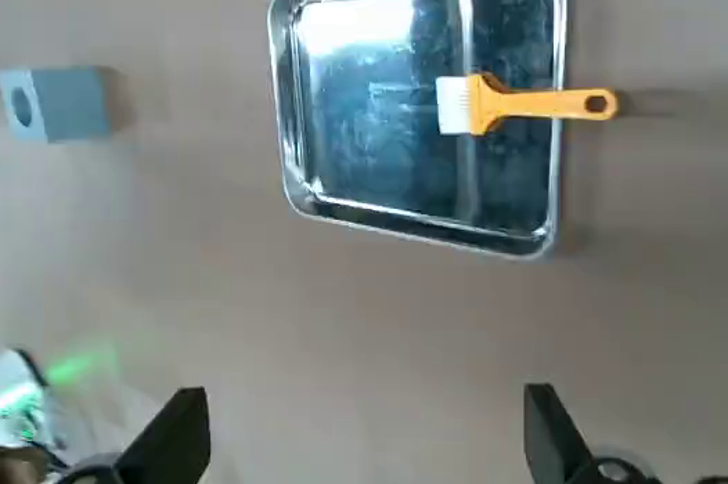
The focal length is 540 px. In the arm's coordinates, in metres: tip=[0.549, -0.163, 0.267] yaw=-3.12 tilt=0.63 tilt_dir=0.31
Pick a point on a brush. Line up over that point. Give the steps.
Brush: at (521, 104)
Where the gripper would land: (610, 187)
Offset right in the picture ~ -0.061 m
Offset up in the picture ~ 0.055 m
Picture right, in the arm's axes = (cos(yaw), sin(yaw)) = (cos(-3.12), sin(-3.12)) = (-1.000, -0.022)
Picture up, in the arm's axes = (-sin(yaw), cos(yaw)) = (0.022, -1.000)
Move = offset right * picture right + offset up * picture up = -0.061 * (-1.000, -0.022) + 0.055 * (0.022, -1.000) = (0.062, -0.054) m
Goal = tip + move = (0.549, -0.163) + (0.062, -0.054) = (0.611, -0.217) m
Length of the move = sqrt(0.062**2 + (-0.054)**2) = 0.082 m
Lined up already (within 0.02 m)? 0.082 >= 0.02, so no
